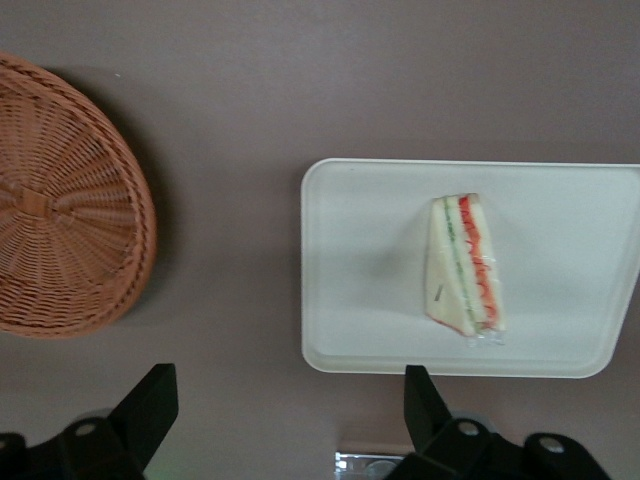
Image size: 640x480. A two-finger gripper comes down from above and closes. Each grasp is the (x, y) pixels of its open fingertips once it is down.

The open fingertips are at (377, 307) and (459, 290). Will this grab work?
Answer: No

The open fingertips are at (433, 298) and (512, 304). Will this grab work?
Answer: Yes

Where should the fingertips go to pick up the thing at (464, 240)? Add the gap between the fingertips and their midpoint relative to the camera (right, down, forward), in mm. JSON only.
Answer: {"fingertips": [[426, 319], [518, 314]], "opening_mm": 89, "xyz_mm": [147, 70, 380]}

